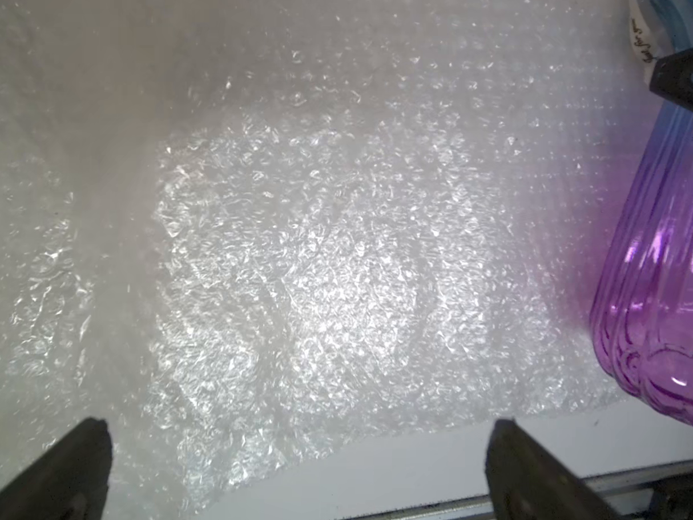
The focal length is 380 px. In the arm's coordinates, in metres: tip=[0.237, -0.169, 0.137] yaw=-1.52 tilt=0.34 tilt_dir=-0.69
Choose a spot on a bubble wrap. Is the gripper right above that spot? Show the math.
Bubble wrap: pixel (285, 237)
Where the gripper would land: (247, 270)
Error right in the image ≈ 0.021 m
Error up in the image ≈ 0.016 m
Image right, in the arm's axes = (cos(yaw), sin(yaw)) = (cos(-1.52), sin(-1.52)) = (0.051, -0.999)
Image up, in the arm's axes = (-sin(yaw), cos(yaw)) = (0.999, 0.051)
Move = error right × image right + error up × image up = 0.021 × (0.051, -0.999) + 0.016 × (0.999, 0.051) = (0.017, -0.020) m
Goal = tip + move = (0.237, -0.169) + (0.017, -0.020) = (0.254, -0.189) m
Distance to move = √(0.017² + (-0.020)²) = 0.026 m
Lined up (within 0.02 m)? 0.026 ≥ 0.02, so no
